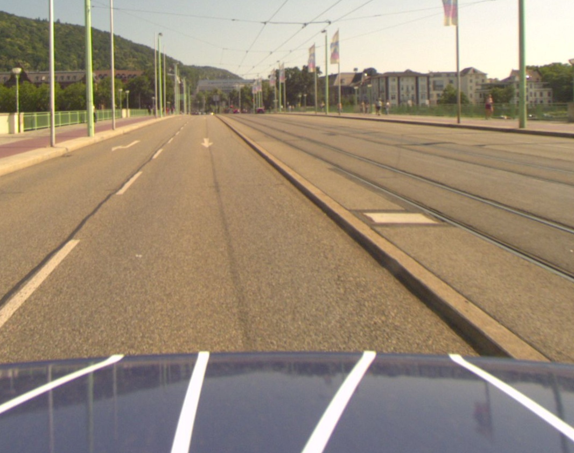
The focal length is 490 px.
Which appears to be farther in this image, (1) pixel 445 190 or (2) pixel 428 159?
(2) pixel 428 159

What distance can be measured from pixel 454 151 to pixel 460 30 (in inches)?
717

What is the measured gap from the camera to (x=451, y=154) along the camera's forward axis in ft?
48.5

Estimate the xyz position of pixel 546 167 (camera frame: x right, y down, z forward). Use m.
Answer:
(5.55, -1.42, 11.89)

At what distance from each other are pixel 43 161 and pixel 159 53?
4793cm

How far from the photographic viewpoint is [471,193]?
343 inches

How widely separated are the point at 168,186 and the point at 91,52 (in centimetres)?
1501

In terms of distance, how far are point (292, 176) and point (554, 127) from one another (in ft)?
67.1

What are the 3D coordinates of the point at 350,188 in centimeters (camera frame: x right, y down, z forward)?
(107, -72, 924)

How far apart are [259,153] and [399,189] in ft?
21.9

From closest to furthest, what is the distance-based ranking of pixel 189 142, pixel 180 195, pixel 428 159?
pixel 180 195
pixel 428 159
pixel 189 142

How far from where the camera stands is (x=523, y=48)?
24445 mm

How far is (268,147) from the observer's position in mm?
16868

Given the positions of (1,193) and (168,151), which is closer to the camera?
(1,193)

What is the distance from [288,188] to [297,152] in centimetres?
600

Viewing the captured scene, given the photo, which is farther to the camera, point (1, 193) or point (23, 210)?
point (1, 193)

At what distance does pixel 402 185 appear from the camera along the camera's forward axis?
31.2ft

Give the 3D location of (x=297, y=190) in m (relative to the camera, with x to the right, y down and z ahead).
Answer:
(0.12, -0.65, 8.95)

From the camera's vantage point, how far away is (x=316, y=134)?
23.1 m

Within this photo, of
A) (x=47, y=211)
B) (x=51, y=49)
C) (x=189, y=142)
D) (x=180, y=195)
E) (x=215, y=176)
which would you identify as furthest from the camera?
(x=189, y=142)

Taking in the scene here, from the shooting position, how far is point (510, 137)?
73.7 ft

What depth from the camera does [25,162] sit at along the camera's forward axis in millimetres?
12867

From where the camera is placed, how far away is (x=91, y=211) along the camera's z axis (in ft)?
25.3
